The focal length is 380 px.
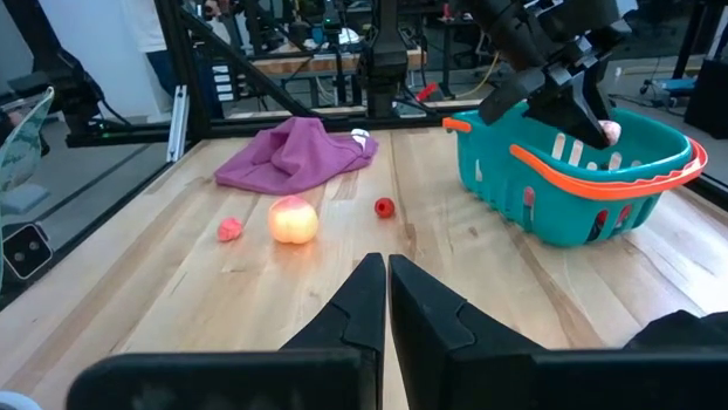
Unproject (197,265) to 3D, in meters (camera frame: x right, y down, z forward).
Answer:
(-0.170, 0.061, 0.384)

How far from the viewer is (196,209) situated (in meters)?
0.49

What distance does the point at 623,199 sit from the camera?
328mm

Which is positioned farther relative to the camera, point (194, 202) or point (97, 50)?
point (97, 50)

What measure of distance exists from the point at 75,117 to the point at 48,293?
1.769 feet

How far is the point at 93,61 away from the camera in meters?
3.21

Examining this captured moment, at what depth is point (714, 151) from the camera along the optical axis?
8.807 ft

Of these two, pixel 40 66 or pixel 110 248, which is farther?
pixel 40 66

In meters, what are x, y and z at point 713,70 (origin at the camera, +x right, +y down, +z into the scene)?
(2.677, -1.027, 2.917)

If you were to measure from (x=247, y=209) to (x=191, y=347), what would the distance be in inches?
8.74

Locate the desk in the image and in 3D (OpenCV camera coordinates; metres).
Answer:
[478, 277], at (0.104, 0.065, 0.347)

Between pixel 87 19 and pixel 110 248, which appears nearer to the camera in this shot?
pixel 110 248

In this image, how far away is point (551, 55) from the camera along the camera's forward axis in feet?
1.11

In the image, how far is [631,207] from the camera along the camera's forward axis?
341 millimetres

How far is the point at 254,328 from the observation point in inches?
11.99

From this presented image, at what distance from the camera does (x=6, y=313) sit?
33.3 cm

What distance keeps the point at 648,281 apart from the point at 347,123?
54.8 centimetres

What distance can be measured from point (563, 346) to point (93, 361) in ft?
1.15
